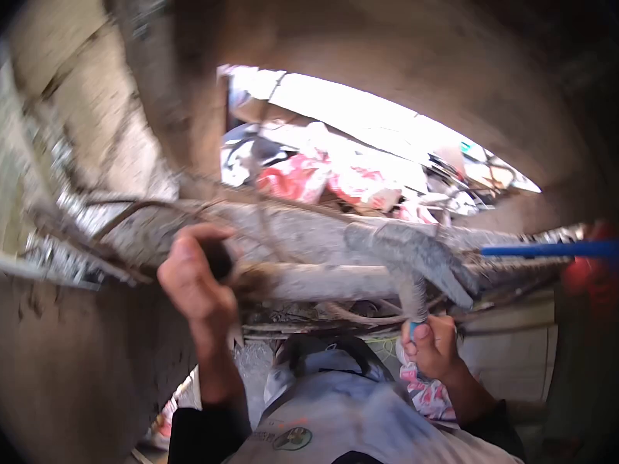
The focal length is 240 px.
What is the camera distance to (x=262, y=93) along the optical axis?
46.69 inches

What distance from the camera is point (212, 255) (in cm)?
18.8

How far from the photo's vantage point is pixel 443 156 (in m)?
1.621

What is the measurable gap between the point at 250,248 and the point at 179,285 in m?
0.149

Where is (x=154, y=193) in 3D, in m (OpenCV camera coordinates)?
(-0.397, -0.100, 0.510)

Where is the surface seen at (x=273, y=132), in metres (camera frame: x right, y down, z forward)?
(-0.189, -0.529, 1.182)

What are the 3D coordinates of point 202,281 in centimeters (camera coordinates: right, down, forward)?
(-8.2, 3.8, 16.6)

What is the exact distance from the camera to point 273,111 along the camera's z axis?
4.097ft

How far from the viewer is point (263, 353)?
1530 mm

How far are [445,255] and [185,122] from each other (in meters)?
0.281

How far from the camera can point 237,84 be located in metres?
1.094

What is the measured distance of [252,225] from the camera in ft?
1.046

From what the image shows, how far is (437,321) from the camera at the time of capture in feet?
0.768

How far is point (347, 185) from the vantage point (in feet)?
3.234

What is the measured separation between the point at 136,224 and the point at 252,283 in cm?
20.8
